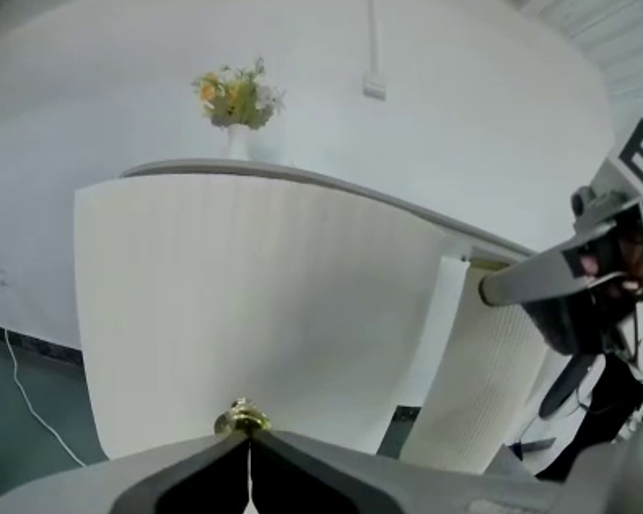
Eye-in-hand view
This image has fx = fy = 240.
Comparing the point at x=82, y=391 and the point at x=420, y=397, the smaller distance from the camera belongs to the point at x=82, y=391.
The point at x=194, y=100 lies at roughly 81.8 centimeters from the camera.
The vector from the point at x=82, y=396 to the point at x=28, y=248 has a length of 78.2 centimeters.
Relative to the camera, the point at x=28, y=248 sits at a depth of 66.0 centimeters.
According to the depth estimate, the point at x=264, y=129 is 87.0 centimeters from the camera.
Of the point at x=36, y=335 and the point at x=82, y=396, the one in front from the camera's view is the point at x=82, y=396.
